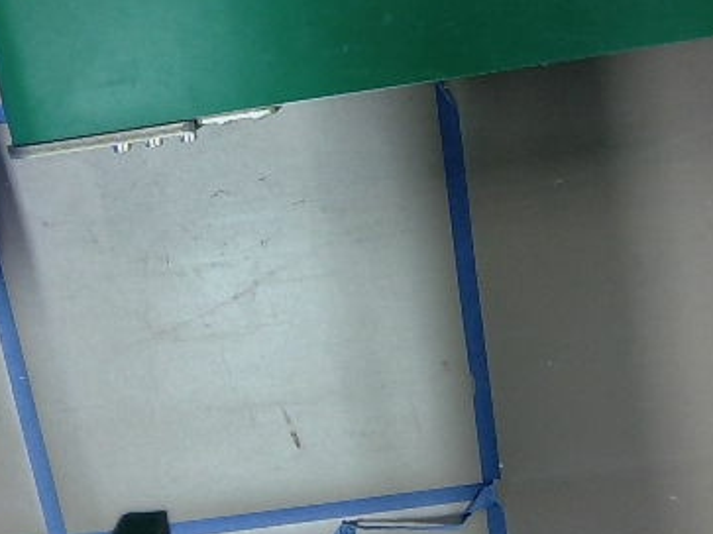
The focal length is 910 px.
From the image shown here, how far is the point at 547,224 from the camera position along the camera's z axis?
1.503ft

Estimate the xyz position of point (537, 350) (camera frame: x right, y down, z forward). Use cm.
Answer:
(9.5, 4.4, 47.9)

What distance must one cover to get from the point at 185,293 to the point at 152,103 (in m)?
0.128

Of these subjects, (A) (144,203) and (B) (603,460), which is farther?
(B) (603,460)

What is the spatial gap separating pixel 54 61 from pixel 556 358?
0.936 feet

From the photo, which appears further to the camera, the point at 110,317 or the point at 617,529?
the point at 617,529

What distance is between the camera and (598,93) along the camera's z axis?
0.437 metres

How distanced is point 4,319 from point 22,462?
0.082 meters

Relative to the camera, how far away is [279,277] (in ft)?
1.541

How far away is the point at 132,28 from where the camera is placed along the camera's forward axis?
366 millimetres

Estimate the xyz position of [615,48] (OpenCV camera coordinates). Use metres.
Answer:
(0.105, -0.089, 0.360)

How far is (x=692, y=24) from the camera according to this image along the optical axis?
1.175 feet

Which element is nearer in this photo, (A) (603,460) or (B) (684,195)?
(B) (684,195)

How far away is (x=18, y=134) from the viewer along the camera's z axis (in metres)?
0.381

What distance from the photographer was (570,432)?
49.3 centimetres

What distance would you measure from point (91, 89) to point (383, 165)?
0.480 feet

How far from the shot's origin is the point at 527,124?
443 millimetres

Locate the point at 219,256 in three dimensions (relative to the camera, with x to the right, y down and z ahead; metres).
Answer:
(-0.070, -0.006, 0.467)

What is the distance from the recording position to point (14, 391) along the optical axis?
49.2 cm

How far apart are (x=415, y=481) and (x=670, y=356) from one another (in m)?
0.152

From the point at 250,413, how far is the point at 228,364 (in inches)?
1.18

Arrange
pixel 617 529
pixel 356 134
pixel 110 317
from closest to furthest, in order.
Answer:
pixel 356 134, pixel 110 317, pixel 617 529

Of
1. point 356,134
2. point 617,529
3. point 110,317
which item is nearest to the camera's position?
point 356,134
